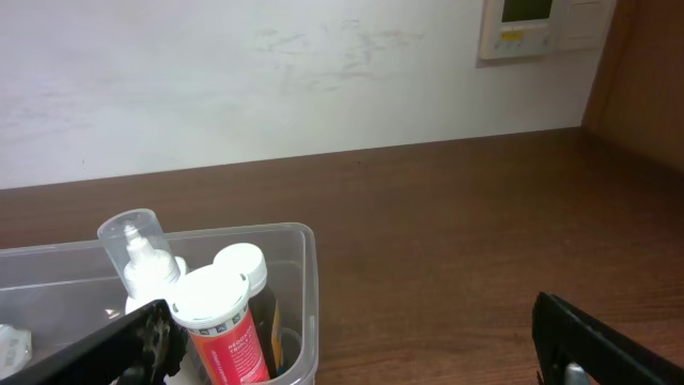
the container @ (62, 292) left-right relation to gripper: Left
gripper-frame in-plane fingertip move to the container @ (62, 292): 0.22 meters to the left / 0.11 meters down
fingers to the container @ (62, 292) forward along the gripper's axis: 0.14 meters
